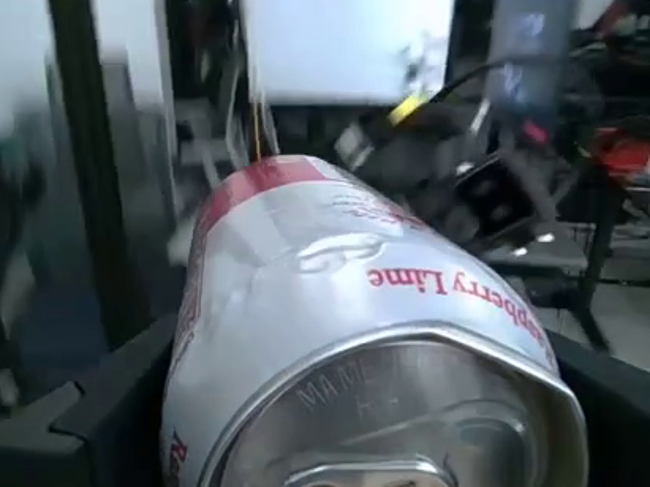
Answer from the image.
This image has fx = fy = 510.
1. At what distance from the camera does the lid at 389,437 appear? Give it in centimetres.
7.4
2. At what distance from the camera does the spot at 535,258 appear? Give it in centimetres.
102.9
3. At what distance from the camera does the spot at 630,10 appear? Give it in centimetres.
315.7
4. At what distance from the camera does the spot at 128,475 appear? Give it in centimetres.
7.1
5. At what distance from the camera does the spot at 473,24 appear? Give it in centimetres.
293.1
